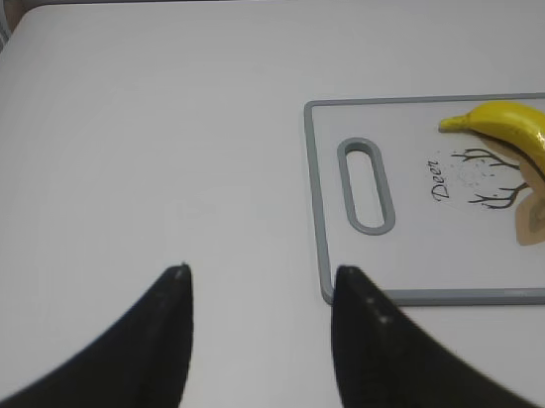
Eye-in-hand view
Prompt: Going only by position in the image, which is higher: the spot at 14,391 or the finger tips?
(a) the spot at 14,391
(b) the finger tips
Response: b

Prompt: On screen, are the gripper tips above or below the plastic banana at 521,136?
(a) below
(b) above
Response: a

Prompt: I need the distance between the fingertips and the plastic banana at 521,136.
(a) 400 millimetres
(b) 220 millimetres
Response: a

